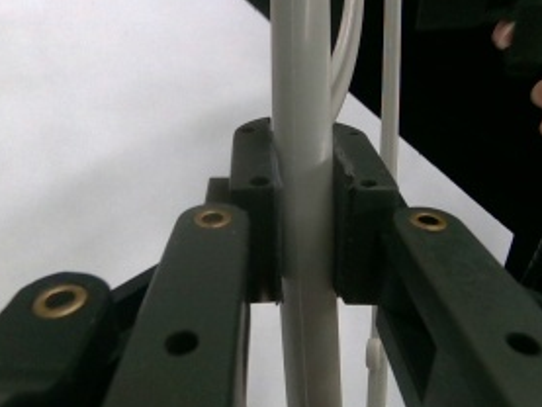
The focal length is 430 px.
Of the point at (421,402) and the point at (343,245), the shallower in depth is the point at (421,402).
From the viewpoint of this photo, the point at (6,42) is 10.9 inches away.
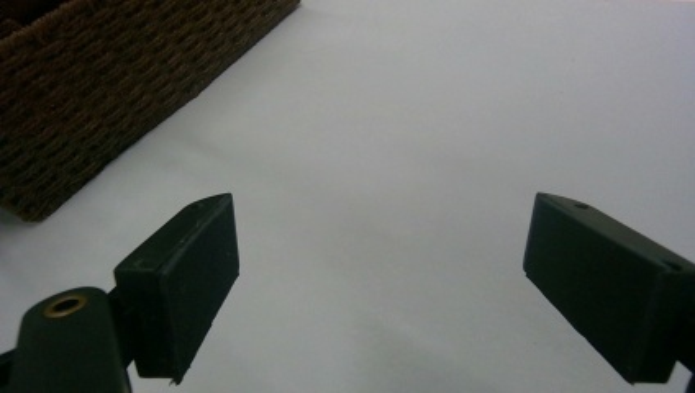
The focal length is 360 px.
Of the point at (343,310) and the point at (284,102), the shallower in depth is the point at (343,310).
From the viewpoint of this photo, the point at (76,18) is 11.2 inches away.
